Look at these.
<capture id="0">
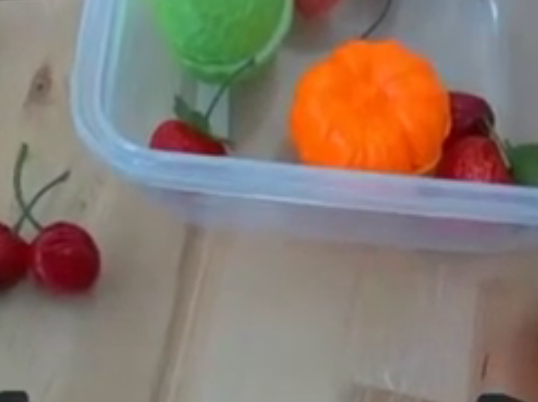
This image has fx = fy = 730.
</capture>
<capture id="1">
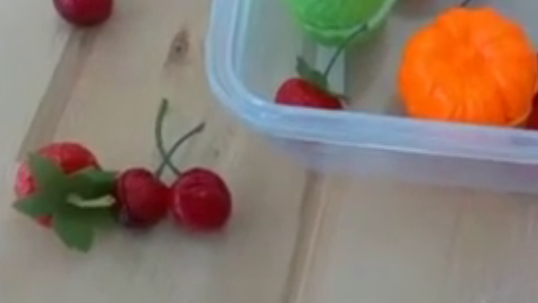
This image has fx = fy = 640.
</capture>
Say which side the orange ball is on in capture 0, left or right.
right
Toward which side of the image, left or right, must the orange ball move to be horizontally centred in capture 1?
left
